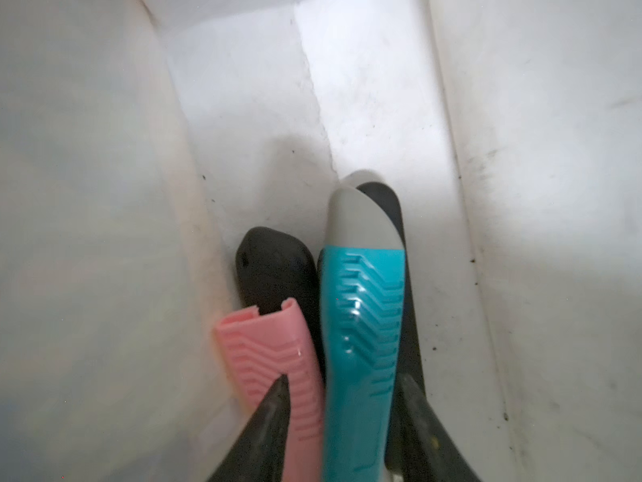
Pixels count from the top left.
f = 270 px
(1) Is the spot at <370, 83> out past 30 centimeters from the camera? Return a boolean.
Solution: false
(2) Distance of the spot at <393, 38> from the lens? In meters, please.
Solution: 0.129 meters
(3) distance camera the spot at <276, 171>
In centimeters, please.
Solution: 13.4 centimeters
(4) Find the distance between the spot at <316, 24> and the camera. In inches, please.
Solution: 5.1 inches
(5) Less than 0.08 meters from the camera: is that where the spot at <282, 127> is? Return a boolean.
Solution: false
